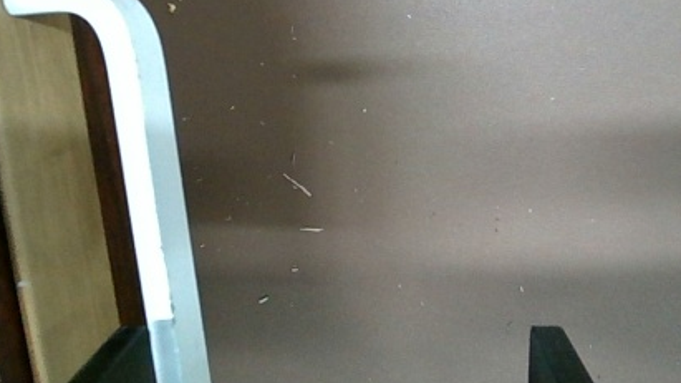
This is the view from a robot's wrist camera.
(1) Is the white handle at [123, 25] leftward or rightward of the gripper?
a. right b. left
Solution: b
